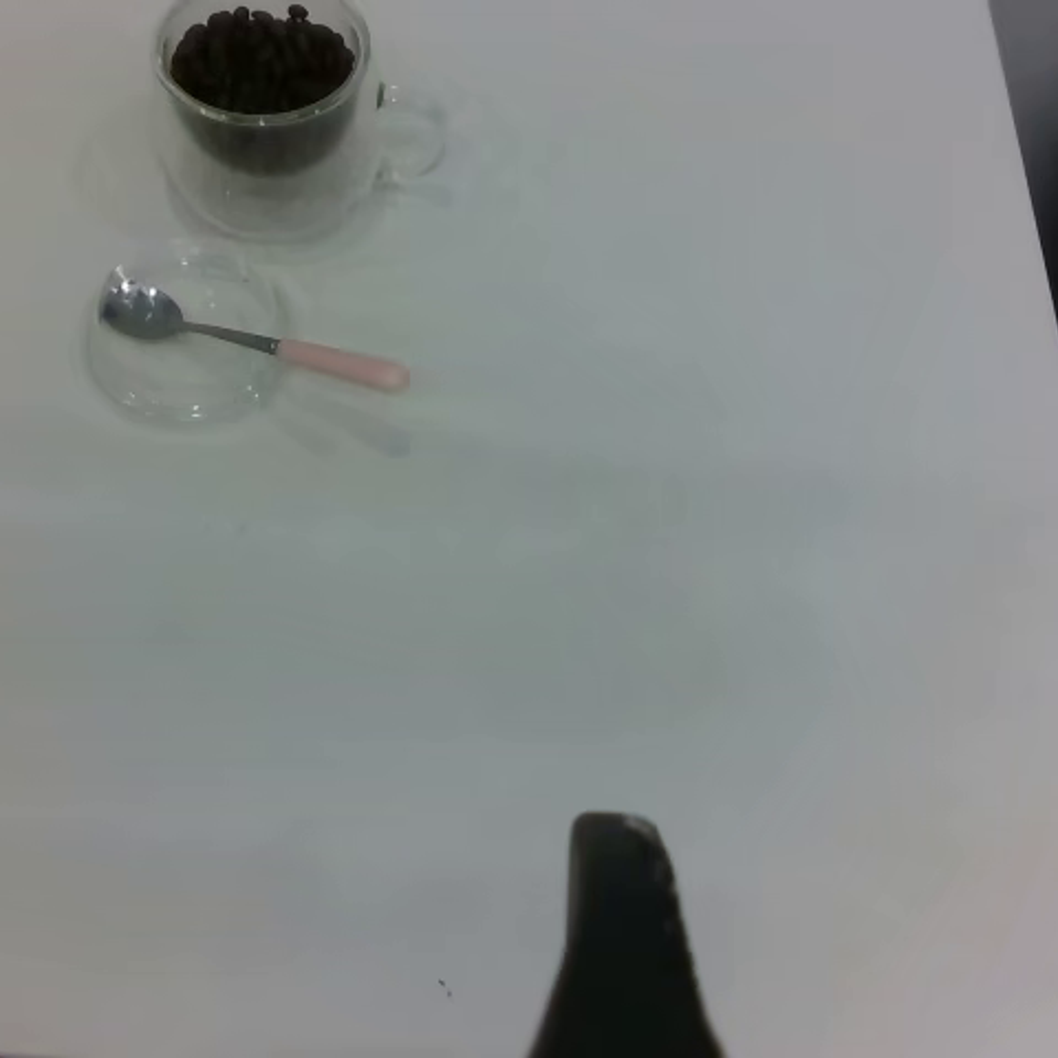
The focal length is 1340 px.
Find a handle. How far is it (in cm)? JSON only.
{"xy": [358, 369], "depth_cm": 55.4}
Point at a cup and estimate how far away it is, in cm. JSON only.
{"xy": [274, 177], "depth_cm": 56.8}
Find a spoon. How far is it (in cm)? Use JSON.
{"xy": [137, 309], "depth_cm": 56.7}
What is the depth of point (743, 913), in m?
0.453
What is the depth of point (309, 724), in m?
0.482
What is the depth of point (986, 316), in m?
0.579
